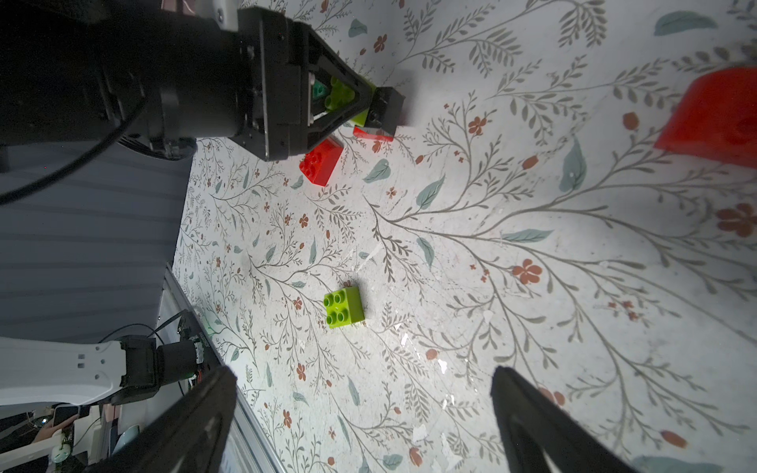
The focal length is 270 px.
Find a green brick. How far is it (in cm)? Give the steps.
Location: (343, 302)
Endpoints: (326, 311), (361, 302)
Apparent span = √((361 − 326)² + (311 − 302)²) = 36 px
Actual span ≈ 3.6 cm
Distance = focal length × actual span / apparent span = 270 × 3.6 / 36 = 27.0 cm
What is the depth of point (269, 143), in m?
0.15
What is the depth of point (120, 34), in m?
0.12
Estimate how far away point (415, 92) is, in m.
0.24
